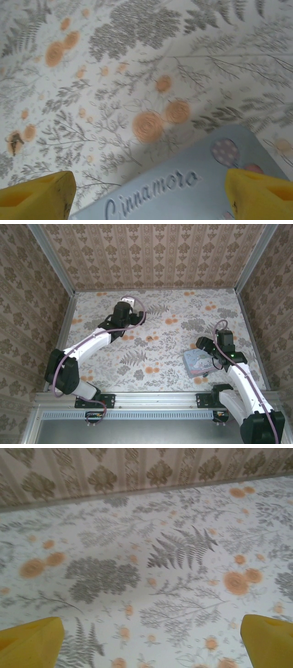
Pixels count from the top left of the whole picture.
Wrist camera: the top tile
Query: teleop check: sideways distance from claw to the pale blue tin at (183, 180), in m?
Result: 0.023 meters right to line up with the pale blue tin at (183, 180).
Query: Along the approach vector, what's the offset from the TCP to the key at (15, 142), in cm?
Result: Approx. 19.5 centimeters.
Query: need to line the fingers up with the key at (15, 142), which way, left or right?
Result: Easy: left.
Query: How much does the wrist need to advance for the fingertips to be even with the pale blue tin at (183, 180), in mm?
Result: Still 19 millimeters.
